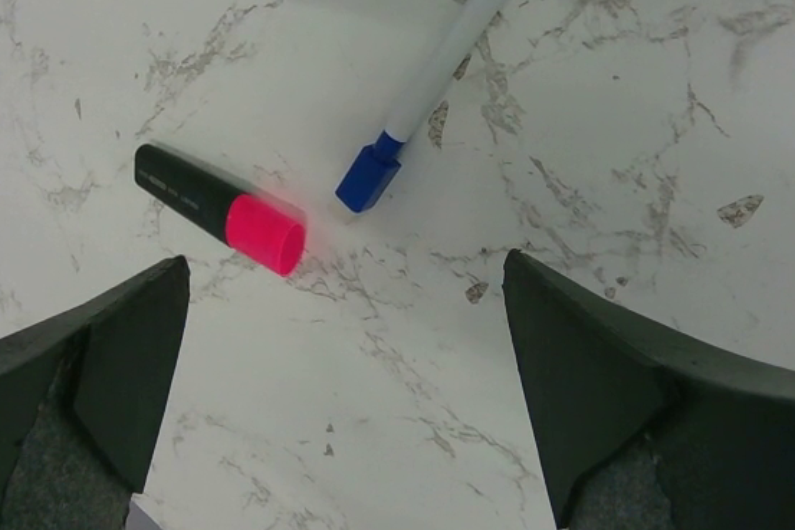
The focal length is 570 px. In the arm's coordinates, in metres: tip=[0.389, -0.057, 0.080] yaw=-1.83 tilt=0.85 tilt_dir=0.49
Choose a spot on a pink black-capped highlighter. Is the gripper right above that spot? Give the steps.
Pink black-capped highlighter: pixel (226, 210)
Spot straight below the gripper: (460, 206)
Error right in the image ≈ -0.101 m
Error up in the image ≈ -0.016 m
Image right, in the arm's axes = (cos(yaw), sin(yaw)) = (cos(-1.83), sin(-1.83)) = (-0.256, -0.967)
Image up, in the arm's axes = (-sin(yaw), cos(yaw)) = (0.967, -0.256)
Move = error right · image right + error up · image up = -0.101 · (-0.256, -0.967) + (-0.016) · (0.967, -0.256) = (0.010, 0.102) m
Goal = tip + move = (0.389, -0.057) + (0.010, 0.102) = (0.399, 0.045) m
Length of the move = √(0.010² + 0.102²) = 0.102 m
Lined up (within 0.02 m)? 0.102 ≥ 0.02, so no
